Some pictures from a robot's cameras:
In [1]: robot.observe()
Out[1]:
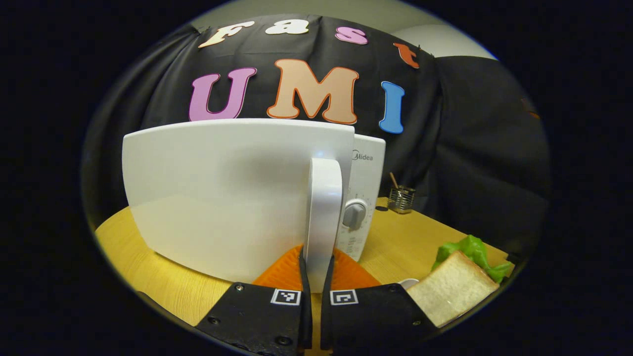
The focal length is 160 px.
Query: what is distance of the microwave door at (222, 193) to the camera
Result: 0.115 meters
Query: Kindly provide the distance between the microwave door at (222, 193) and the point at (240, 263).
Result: 0.093 meters
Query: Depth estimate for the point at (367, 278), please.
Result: 0.084 meters
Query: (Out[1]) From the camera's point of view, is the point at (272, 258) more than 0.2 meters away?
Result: no
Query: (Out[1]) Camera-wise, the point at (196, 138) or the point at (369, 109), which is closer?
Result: the point at (196, 138)
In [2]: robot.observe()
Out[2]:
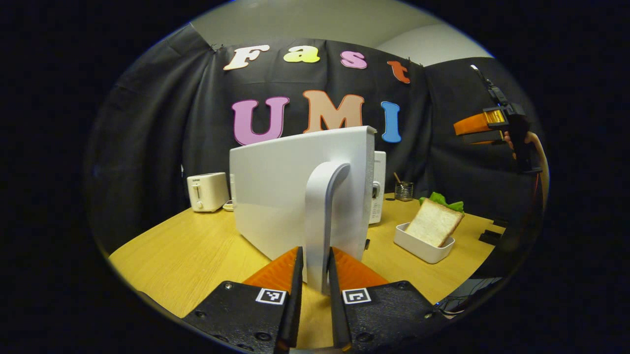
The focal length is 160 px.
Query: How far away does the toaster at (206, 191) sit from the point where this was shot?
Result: 0.495 meters
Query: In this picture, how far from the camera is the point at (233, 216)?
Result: 0.499 meters
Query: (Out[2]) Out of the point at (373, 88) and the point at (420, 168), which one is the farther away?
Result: the point at (420, 168)
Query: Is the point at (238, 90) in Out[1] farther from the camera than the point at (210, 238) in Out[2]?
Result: yes
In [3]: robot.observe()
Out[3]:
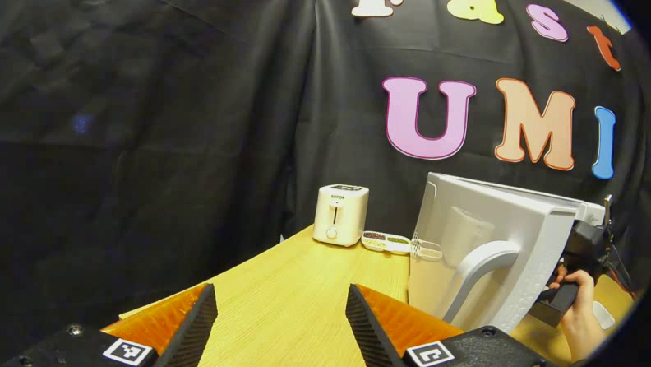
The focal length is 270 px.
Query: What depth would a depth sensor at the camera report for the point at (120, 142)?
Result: 0.364 meters
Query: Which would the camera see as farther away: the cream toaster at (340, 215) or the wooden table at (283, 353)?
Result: the cream toaster
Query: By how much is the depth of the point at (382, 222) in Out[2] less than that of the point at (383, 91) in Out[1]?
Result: 0.112 meters
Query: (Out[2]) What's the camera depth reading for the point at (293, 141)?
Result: 0.161 meters
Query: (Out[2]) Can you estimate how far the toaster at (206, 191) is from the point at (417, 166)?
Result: 1.178 meters
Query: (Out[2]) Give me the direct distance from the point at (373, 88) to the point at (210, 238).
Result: 1.114 meters
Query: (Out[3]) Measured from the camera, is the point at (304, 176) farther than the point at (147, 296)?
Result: yes
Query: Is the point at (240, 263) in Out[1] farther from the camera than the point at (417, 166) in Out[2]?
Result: no
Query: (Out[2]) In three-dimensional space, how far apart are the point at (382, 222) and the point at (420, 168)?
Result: 0.722 meters
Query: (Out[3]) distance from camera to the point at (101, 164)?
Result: 0.335 meters
